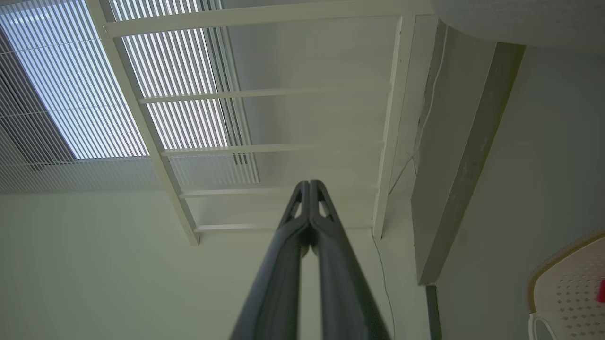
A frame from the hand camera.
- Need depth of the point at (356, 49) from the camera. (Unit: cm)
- 75.0cm
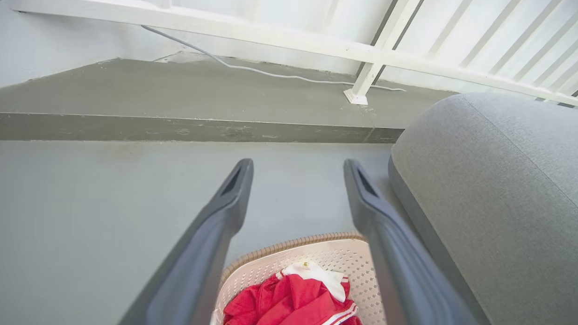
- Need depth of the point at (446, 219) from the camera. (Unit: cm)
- 44.5cm
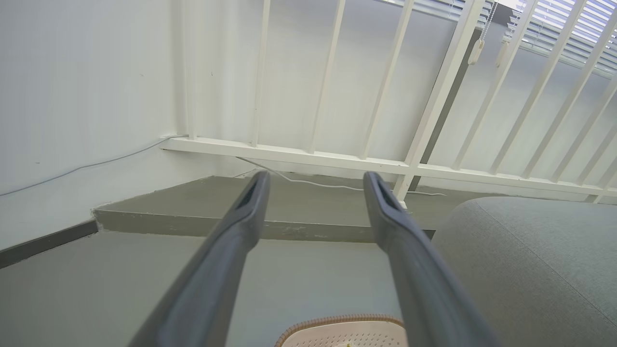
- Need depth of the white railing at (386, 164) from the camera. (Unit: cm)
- 84.8cm
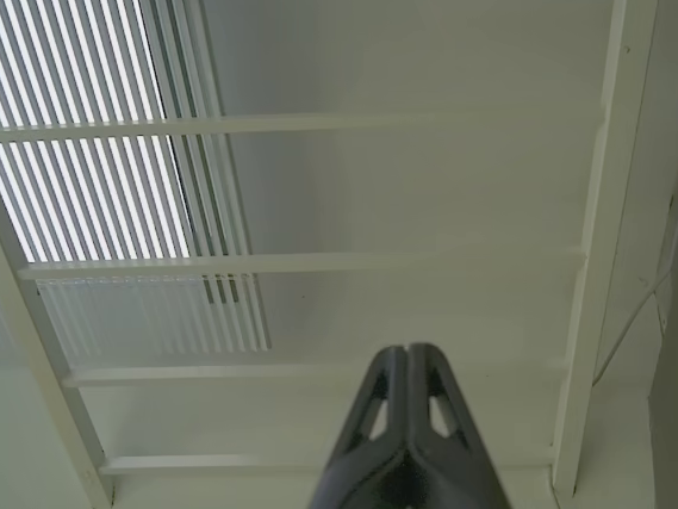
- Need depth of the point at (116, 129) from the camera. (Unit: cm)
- 79.4cm
